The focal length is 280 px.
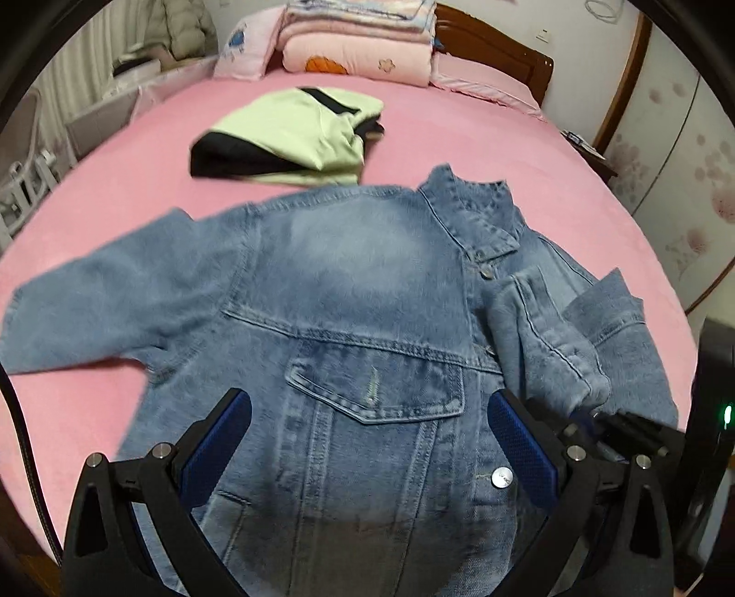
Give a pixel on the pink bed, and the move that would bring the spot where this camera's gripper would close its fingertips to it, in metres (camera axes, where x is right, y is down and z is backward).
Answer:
(483, 133), offset (0.324, -0.526, -0.486)

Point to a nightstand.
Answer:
(602, 167)

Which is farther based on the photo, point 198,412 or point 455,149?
point 455,149

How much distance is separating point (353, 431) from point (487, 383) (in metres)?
0.114

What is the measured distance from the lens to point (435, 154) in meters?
0.459

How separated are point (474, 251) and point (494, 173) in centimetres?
28.5

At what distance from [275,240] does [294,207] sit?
0.195ft

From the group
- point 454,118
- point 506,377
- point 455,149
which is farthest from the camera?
point 454,118

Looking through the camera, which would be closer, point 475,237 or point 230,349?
point 230,349

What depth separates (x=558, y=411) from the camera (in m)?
0.157

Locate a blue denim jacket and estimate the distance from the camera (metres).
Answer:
[359,285], 0.251 metres

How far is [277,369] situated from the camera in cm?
19.3

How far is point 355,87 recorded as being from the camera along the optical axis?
0.732 metres

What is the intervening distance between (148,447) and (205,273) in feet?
0.520

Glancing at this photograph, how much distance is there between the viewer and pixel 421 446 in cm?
17.7

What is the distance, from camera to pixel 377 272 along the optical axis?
265 millimetres

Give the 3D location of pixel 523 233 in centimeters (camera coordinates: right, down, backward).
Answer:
(21.7, -10.8, -33.2)

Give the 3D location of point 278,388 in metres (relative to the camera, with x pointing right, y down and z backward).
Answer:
(-0.061, 0.053, -0.186)

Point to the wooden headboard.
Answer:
(496,50)

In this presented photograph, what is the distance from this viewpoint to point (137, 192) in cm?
31.9

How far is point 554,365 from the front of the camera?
186 millimetres
